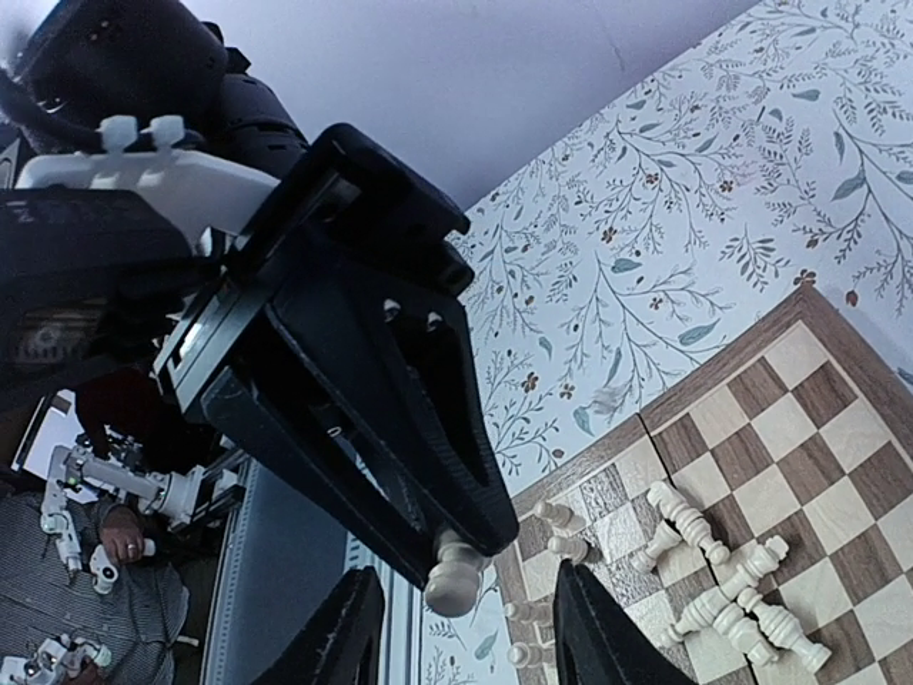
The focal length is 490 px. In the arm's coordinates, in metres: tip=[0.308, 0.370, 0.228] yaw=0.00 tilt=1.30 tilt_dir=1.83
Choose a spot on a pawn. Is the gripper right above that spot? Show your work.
Pawn: pixel (568, 548)
Going straight down, the gripper lands at: (468, 589)
Gap right in the picture ≈ -0.077 m (as if seen from straight overhead; perspective puts the point's pixel right of the landing spot)
Gap up in the picture ≈ 0.068 m
Picture right, in the arm's axes = (cos(yaw), sin(yaw)) = (cos(0.00), sin(0.00)) = (1.000, 0.000)
Picture up, in the arm's axes = (-sin(yaw), cos(yaw)) = (0.000, 1.000)
Move = gap right × picture right + gap up × picture up = -0.077 × (1.000, 0.000) + 0.068 × (0.000, 1.000) = (-0.077, 0.068) m
New position = tip + move = (0.308, 0.370) + (-0.077, 0.068) = (0.231, 0.438) m
Distance to move = √((-0.077)² + 0.068²) = 0.103 m
Lined up (within 0.02 m)? 0.103 ≥ 0.02, so no
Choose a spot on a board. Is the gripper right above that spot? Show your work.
Board: pixel (781, 438)
Going straight down, the gripper lands at: (468, 589)
Gap right in the picture ≈ 0.063 m
Gap up in the picture ≈ 0.086 m
Picture right, in the arm's axes = (cos(yaw), sin(yaw)) = (cos(0.00), sin(0.00)) = (1.000, 0.000)
Picture up, in the arm's axes = (-sin(yaw), cos(yaw)) = (0.000, 1.000)
Move = gap right × picture right + gap up × picture up = 0.063 × (1.000, 0.000) + 0.086 × (0.000, 1.000) = (0.063, 0.086) m
New position = tip + move = (0.308, 0.370) + (0.063, 0.086) = (0.371, 0.456) m
Distance to move = √(0.063² + 0.086²) = 0.107 m
Lined up (within 0.02 m)? 0.107 ≥ 0.02, so no
